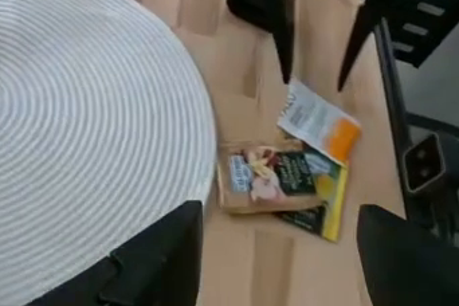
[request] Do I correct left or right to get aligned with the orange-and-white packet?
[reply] right
